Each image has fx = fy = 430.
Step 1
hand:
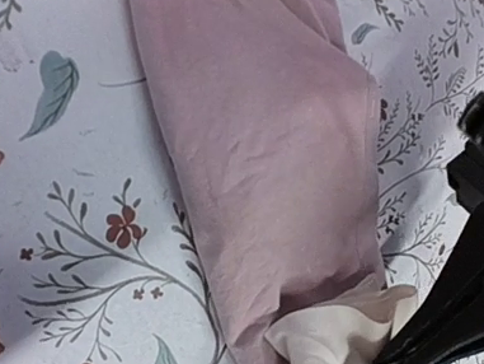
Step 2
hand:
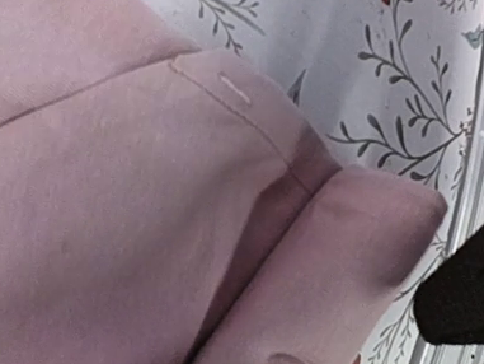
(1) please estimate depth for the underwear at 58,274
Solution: It's 6.6 cm away.
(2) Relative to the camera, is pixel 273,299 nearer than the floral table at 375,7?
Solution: yes
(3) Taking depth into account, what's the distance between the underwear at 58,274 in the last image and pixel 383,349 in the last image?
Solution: Around 12.0 cm, point to point.
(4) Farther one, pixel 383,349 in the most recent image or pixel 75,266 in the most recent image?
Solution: Pixel 383,349 in the most recent image sits farther back.
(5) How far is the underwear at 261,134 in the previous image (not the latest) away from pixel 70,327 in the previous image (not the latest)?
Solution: 9.1 cm
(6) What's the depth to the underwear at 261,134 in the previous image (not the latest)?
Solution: Estimated at 15.0 cm.
